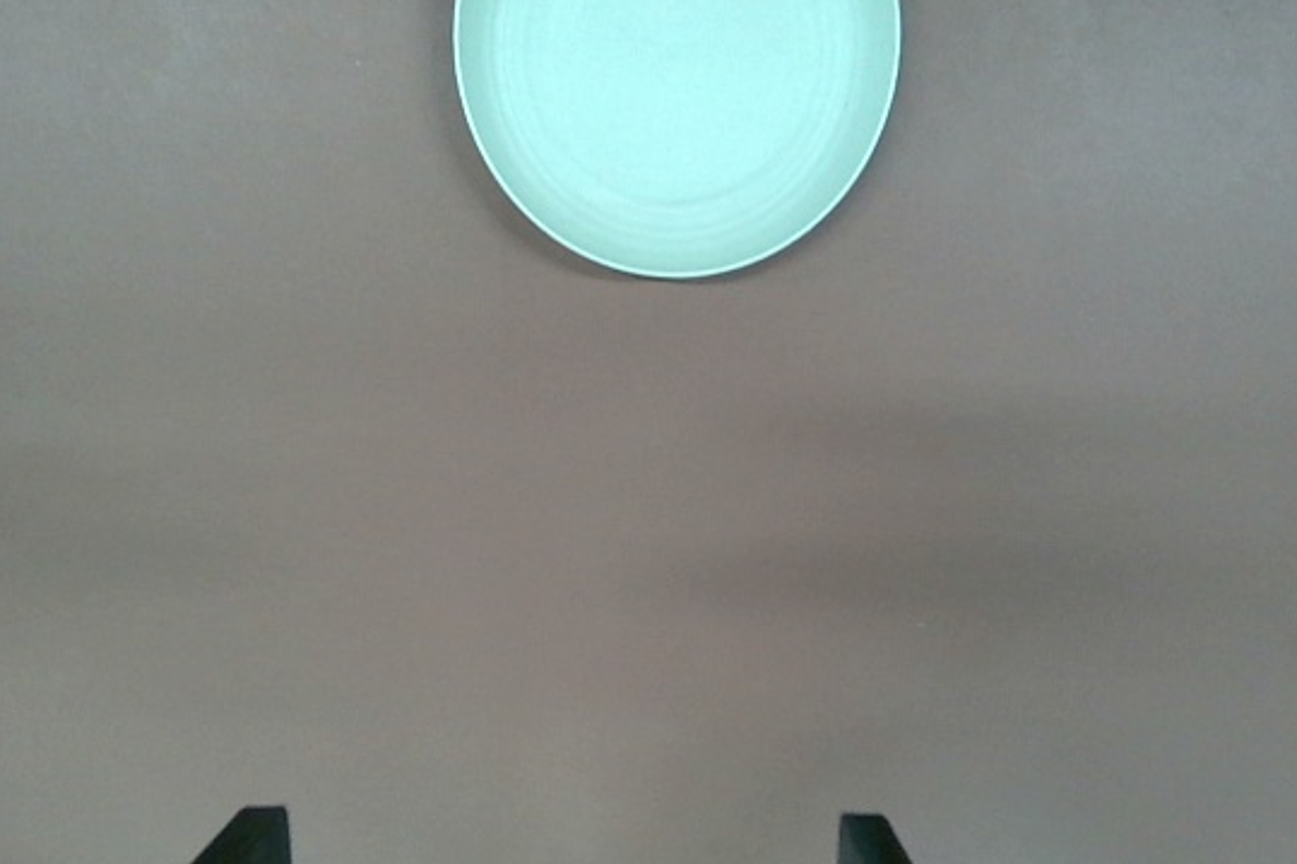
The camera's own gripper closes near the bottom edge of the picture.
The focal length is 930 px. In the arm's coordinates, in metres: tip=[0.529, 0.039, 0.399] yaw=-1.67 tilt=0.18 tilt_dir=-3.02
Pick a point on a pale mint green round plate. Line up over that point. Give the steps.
Pale mint green round plate: at (679, 75)
Where the gripper would land: (579, 398)
Offset right in the picture ≈ 0.058 m
Offset up in the picture ≈ 0.174 m
Picture right, in the arm's axes = (cos(yaw), sin(yaw)) = (cos(-1.67), sin(-1.67)) = (-0.099, -0.995)
Picture up, in the arm's axes = (-sin(yaw), cos(yaw)) = (0.995, -0.099)
Move = offset right × picture right + offset up × picture up = 0.058 × (-0.099, -0.995) + 0.174 × (0.995, -0.099) = (0.167, -0.075) m
Target = tip + move = (0.529, 0.039) + (0.167, -0.075) = (0.696, -0.036) m
Length of the move = √(0.167² + (-0.075)²) = 0.183 m
Lined up before moving (within 0.02 m)? 0.183 ≥ 0.02, so no
